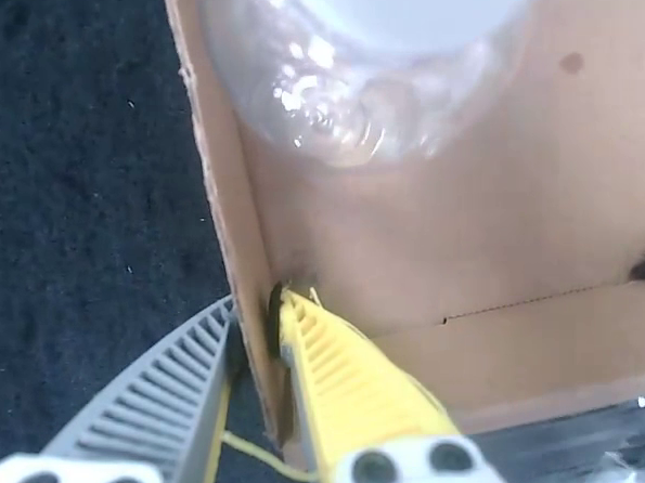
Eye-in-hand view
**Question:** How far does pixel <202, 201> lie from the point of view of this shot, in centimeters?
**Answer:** Roughly 15.1 cm from the viewpoint.

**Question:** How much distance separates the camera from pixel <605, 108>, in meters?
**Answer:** About 0.149 m.

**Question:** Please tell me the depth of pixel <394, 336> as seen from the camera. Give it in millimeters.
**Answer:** Depth: 148 mm.

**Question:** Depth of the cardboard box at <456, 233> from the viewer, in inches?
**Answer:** That's 5.9 in.

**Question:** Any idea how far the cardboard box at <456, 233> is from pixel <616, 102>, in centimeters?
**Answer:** They're about 6.0 cm apart.

